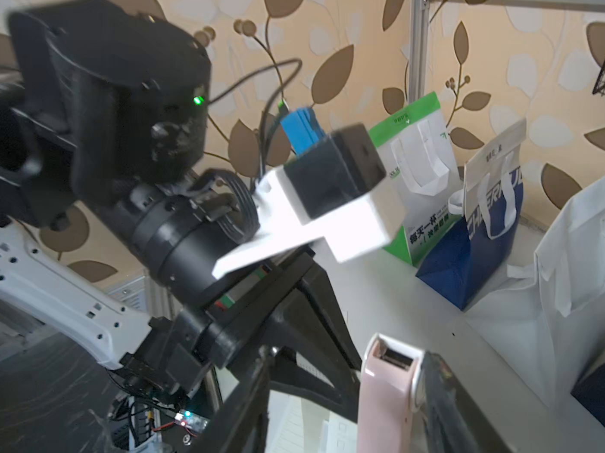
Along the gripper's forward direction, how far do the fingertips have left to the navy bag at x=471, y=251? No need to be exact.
32 cm
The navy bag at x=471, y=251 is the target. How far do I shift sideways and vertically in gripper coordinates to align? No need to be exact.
20 cm right, then 17 cm down
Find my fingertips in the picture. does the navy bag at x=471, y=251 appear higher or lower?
higher
